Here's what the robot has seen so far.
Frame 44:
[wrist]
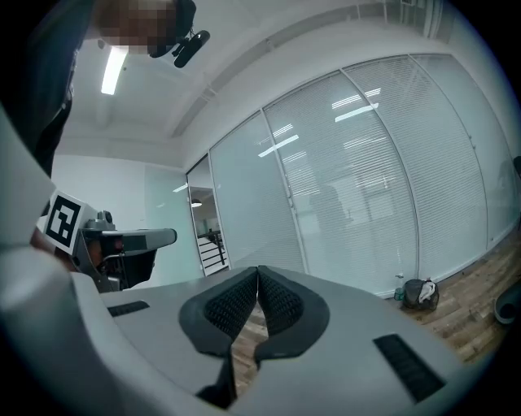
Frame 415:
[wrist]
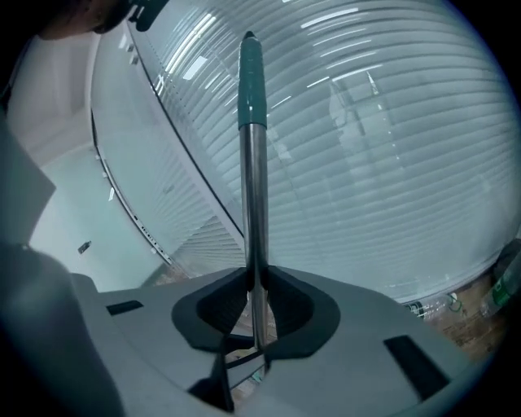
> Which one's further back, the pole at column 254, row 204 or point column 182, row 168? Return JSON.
{"value": "point column 182, row 168"}
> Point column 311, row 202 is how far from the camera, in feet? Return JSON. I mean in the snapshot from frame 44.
{"value_ft": 3.6}
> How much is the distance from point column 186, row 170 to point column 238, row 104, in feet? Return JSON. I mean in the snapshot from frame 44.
{"value_ft": 5.6}
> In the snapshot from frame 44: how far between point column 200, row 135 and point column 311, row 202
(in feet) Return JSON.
{"value_ft": 7.8}
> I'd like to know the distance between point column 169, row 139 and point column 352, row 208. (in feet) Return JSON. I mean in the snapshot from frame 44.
{"value_ft": 12.0}
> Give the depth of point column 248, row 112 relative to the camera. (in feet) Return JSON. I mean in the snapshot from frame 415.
{"value_ft": 0.3}
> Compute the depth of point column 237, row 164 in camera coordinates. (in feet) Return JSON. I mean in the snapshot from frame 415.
{"value_ft": 0.7}
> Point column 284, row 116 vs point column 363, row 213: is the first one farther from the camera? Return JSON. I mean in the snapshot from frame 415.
{"value": false}
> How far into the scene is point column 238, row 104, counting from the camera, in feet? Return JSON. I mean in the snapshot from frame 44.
{"value_ft": 5.0}
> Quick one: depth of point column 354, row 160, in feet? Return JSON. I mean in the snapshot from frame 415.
{"value_ft": 0.5}
